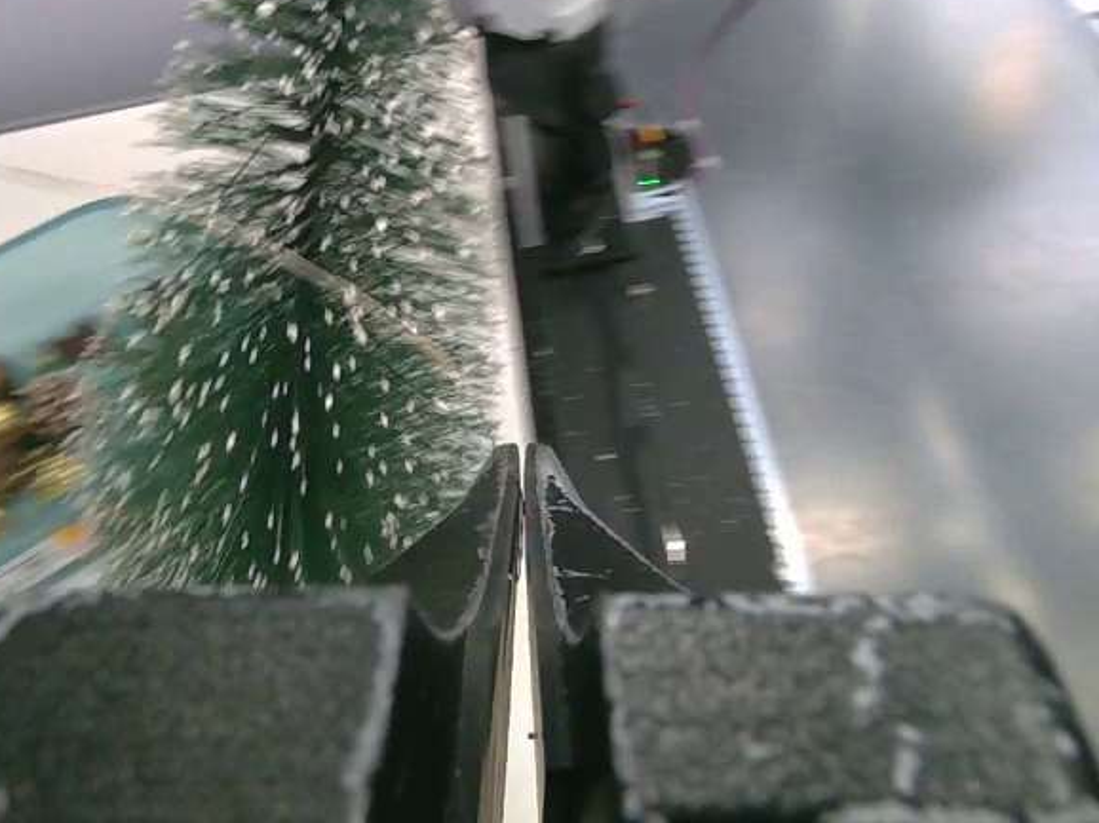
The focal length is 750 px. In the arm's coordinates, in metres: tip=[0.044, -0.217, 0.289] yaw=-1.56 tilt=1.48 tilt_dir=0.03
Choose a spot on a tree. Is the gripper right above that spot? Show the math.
Tree: pixel (291, 386)
Where the gripper would land: (608, 713)
Gap right in the image ≈ -0.051 m
Gap up in the image ≈ 0.021 m
Image right, in the arm's axes = (cos(yaw), sin(yaw)) = (cos(-1.56), sin(-1.56)) = (0.011, -1.000)
Image up, in the arm's axes = (-sin(yaw), cos(yaw)) = (1.000, 0.011)
Move = gap right × image right + gap up × image up = -0.051 × (0.011, -1.000) + 0.021 × (1.000, 0.011) = (0.020, 0.051) m
Target = tip + move = (0.044, -0.217) + (0.020, 0.051) = (0.064, -0.166) m
Length of the move = √(0.020² + 0.051²) = 0.055 m
Lined up (within 0.02 m)? 0.055 ≥ 0.02, so no
